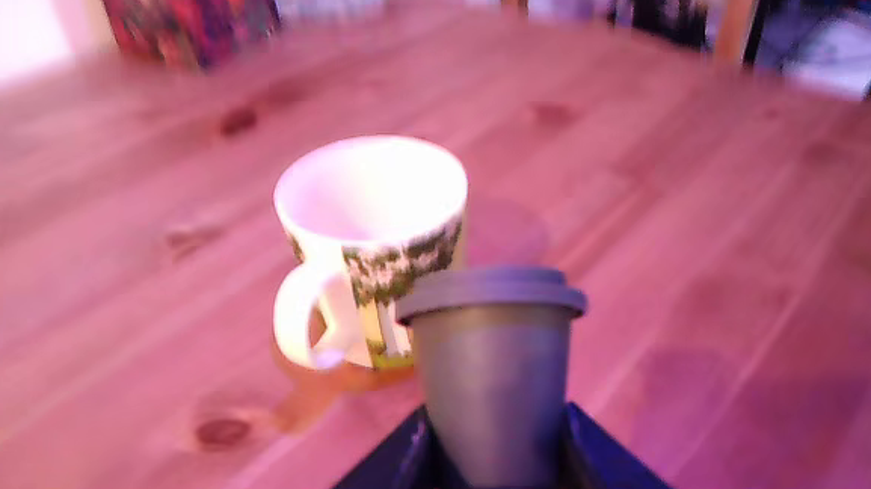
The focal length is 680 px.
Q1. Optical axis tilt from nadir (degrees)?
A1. 52

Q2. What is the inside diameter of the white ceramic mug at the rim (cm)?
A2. 7.6

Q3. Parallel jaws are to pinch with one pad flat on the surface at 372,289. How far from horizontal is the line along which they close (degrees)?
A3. 3

